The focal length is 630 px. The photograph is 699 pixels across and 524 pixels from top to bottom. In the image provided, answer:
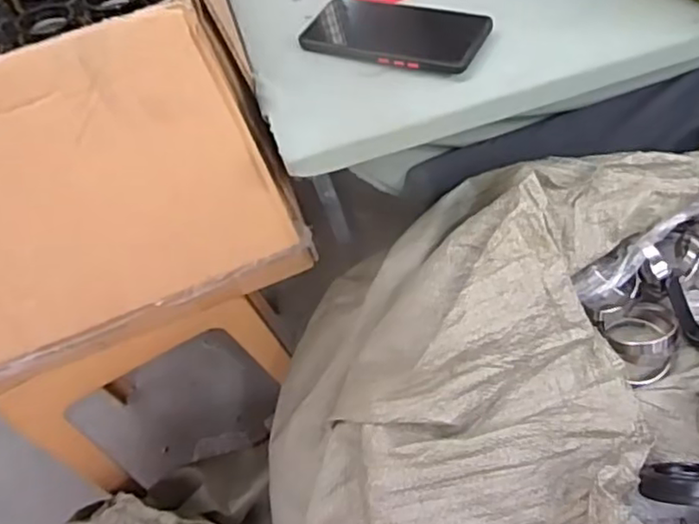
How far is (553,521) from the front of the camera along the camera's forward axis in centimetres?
47.7

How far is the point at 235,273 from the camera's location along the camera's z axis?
0.607 meters

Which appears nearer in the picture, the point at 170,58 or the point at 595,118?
the point at 170,58

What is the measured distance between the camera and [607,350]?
1.662 feet

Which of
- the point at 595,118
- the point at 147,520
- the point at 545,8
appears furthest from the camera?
the point at 147,520

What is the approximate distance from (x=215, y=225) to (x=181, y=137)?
0.256ft

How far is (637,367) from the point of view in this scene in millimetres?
540

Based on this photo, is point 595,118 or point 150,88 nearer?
point 150,88

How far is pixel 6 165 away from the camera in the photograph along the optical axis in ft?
1.774

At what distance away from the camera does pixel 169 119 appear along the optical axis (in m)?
0.545

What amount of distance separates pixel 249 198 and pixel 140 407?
76.1 cm

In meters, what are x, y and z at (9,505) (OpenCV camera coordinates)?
(-0.559, 0.421, 1.201)

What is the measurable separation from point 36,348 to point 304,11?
38.4cm

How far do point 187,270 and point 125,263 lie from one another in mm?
48

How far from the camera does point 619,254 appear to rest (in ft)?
1.816

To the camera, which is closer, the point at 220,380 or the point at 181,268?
the point at 181,268

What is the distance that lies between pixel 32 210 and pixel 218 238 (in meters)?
0.133

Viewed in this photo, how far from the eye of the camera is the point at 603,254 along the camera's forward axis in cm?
54.7

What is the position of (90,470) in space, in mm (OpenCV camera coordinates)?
(-309, 262, 853)

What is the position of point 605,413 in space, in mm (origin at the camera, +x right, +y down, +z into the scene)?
(214, 127, 491)

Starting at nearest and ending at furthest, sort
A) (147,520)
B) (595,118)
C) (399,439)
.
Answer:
(399,439)
(595,118)
(147,520)

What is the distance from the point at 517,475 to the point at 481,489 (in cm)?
3.1

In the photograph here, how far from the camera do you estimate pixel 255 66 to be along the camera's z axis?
60.3 cm
